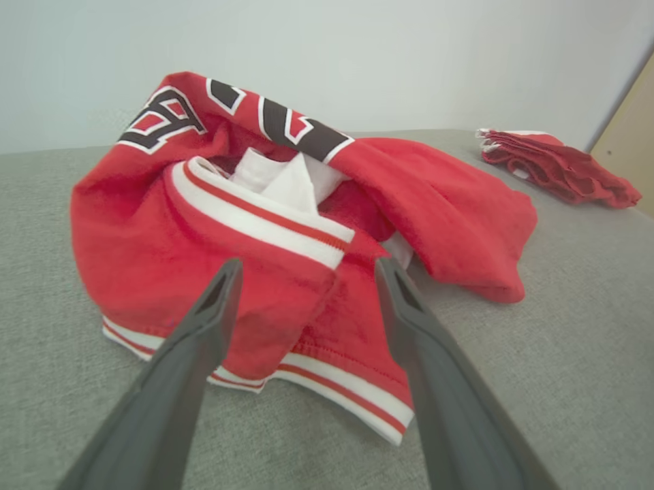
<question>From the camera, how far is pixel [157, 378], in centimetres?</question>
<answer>6.3</answer>
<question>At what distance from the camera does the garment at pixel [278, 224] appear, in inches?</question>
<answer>4.8</answer>
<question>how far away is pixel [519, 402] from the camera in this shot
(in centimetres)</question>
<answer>17.9</answer>
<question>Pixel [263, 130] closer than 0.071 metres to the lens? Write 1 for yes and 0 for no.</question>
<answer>0</answer>
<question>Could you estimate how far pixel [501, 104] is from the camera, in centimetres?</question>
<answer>82.5</answer>
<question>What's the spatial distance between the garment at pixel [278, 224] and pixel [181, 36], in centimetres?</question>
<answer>45.6</answer>
